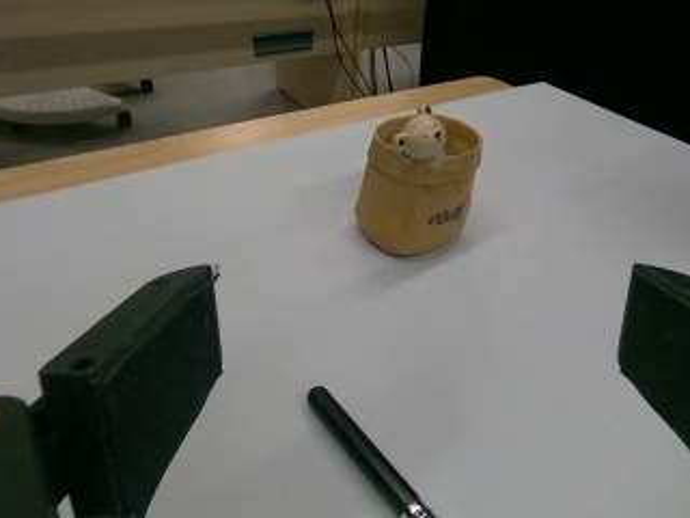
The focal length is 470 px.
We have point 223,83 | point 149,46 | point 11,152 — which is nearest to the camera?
point 149,46

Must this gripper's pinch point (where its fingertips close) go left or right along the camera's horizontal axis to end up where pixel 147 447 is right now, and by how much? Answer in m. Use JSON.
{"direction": "left", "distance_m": 0.045}

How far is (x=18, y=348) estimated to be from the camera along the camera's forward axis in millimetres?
262

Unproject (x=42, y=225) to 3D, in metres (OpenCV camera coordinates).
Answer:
(-0.217, -0.024, 0.347)

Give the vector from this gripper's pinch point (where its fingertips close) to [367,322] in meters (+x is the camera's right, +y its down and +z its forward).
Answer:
(-0.002, 0.032, 0.174)

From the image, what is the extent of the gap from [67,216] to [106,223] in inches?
1.20

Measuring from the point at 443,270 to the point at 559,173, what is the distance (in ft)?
0.682

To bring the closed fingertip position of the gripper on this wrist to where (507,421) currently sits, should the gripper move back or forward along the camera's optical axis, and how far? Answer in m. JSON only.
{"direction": "forward", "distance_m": 0.124}

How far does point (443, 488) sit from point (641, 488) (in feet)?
0.313

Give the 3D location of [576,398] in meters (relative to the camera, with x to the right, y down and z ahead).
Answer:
(0.128, 0.077, 0.250)

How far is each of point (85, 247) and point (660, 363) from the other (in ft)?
1.125

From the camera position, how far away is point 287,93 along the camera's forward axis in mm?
2198

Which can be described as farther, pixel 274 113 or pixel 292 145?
pixel 274 113

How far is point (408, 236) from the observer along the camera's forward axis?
0.319m

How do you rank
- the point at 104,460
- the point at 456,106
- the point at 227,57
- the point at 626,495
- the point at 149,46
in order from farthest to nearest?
the point at 227,57 > the point at 149,46 > the point at 456,106 > the point at 626,495 > the point at 104,460

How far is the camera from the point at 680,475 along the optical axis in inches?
8.54

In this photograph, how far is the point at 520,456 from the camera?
22.3 cm

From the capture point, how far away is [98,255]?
32.4cm

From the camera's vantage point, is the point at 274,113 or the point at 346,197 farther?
the point at 274,113

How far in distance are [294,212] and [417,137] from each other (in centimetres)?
13.5

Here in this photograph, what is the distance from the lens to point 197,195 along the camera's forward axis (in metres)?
0.387

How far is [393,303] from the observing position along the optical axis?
30.1 centimetres

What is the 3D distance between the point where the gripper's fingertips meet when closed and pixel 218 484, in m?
0.152

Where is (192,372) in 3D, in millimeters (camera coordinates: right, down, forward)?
(-27, 20, 84)

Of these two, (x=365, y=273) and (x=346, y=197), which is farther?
(x=346, y=197)

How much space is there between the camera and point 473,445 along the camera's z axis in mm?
227

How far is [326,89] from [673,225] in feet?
5.462
